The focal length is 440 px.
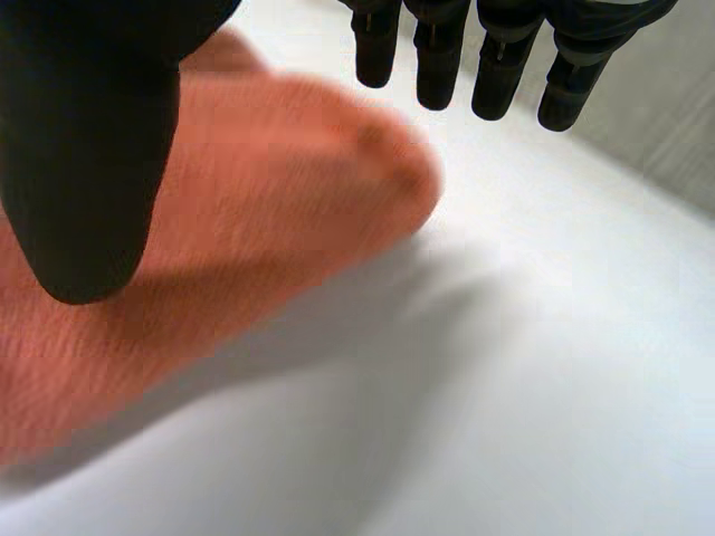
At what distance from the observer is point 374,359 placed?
18.0 cm

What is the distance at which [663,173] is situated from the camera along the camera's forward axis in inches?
21.29

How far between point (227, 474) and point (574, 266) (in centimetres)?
25.0

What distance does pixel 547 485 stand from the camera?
0.157 meters

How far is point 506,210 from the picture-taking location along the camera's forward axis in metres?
0.324

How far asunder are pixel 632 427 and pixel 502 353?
6.4 cm

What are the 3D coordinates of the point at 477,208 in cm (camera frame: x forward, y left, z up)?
(31.2, -8.8, 4.0)

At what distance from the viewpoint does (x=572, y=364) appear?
0.212 m

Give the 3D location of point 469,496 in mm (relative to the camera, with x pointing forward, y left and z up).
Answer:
(146, -39, -78)

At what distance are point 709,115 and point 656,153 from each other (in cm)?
6.3

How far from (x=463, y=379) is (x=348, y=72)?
41.1cm

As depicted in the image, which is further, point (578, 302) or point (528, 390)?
point (578, 302)

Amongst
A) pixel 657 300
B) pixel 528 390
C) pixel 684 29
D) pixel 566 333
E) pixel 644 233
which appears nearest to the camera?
pixel 528 390

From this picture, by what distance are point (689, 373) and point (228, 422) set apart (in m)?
0.244

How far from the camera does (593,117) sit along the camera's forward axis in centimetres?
58.6

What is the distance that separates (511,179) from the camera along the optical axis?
1.240 ft

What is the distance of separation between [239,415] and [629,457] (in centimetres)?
15.8

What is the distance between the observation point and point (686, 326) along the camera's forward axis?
0.278m

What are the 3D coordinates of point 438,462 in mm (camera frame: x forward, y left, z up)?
(151, -29, -69)

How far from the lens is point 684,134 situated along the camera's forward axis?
0.517 meters

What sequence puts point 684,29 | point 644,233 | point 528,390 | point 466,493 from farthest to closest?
point 684,29 → point 644,233 → point 528,390 → point 466,493

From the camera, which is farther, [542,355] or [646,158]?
[646,158]
